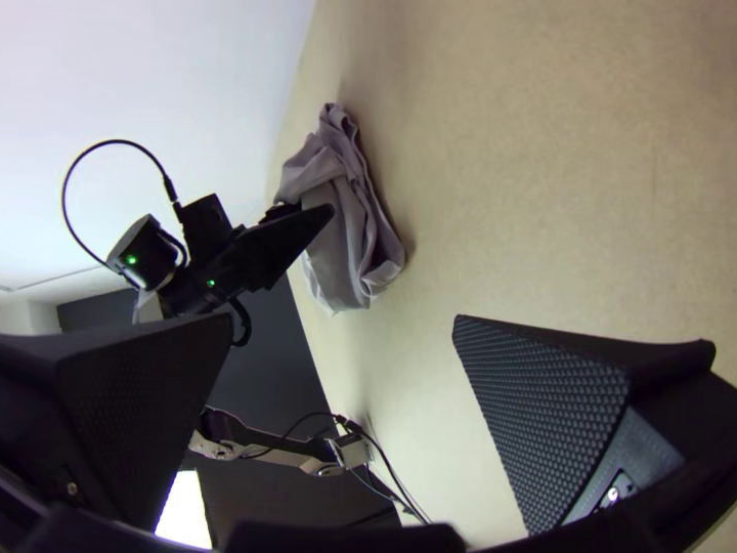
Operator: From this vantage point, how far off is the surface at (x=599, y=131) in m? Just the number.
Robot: 0.123
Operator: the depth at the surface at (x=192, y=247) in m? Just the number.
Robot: 0.314
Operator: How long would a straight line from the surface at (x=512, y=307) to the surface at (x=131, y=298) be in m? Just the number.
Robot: 2.012
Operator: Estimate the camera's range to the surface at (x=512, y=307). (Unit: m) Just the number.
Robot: 0.216
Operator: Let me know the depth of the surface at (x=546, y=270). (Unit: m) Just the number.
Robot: 0.181
